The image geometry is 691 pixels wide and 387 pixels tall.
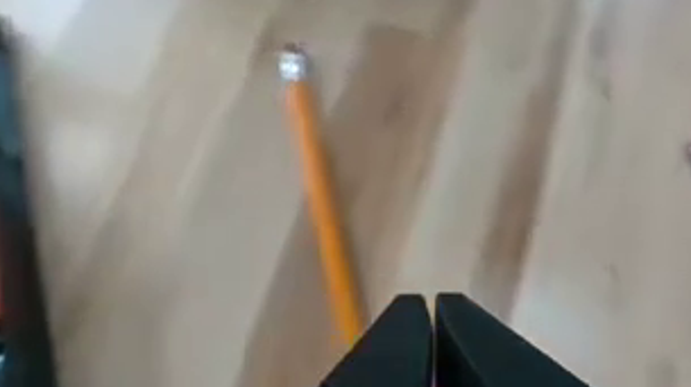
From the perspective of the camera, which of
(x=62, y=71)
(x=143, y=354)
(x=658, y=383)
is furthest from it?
(x=62, y=71)

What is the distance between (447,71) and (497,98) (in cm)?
2.5

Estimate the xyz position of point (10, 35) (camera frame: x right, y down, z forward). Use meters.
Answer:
(-0.154, -0.073, 0.344)

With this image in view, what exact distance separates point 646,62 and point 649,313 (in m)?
0.108

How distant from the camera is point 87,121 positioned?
0.317 metres

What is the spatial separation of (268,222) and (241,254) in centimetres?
1.6

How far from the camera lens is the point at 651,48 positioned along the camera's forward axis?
0.992 feet

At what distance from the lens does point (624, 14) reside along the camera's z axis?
312 mm

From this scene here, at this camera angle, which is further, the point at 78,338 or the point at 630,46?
the point at 630,46

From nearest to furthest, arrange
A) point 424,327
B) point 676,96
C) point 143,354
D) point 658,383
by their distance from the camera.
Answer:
point 424,327 → point 658,383 → point 143,354 → point 676,96

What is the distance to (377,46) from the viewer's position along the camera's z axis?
12.54 inches

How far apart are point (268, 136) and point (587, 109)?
0.427 ft

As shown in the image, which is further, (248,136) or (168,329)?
(248,136)

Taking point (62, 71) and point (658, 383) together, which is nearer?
point (658, 383)

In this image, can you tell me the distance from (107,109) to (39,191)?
0.044m

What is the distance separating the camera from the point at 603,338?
252mm

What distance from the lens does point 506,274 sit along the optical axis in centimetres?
26.6

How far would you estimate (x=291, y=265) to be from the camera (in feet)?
0.910

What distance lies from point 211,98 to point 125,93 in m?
0.039

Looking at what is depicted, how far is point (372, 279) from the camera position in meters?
0.271

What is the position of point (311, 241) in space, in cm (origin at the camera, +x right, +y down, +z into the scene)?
(-1.3, 1.8, 28.0)

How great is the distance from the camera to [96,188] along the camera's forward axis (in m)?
0.301

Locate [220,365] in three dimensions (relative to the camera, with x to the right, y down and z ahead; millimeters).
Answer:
(-44, 62, 263)
